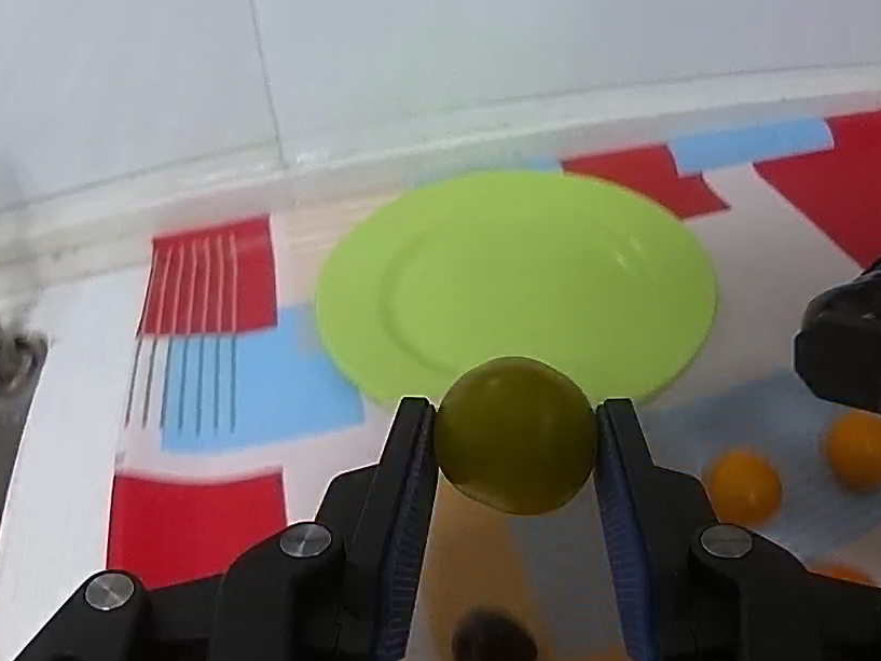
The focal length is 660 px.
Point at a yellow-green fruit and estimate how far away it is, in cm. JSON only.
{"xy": [512, 434], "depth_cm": 10.3}
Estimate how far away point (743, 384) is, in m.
0.314
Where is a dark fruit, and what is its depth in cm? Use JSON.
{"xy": [495, 648], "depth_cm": 19.2}
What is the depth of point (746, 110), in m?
0.495
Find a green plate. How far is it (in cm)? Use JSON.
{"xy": [573, 273], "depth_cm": 38.3}
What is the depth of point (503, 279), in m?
0.382
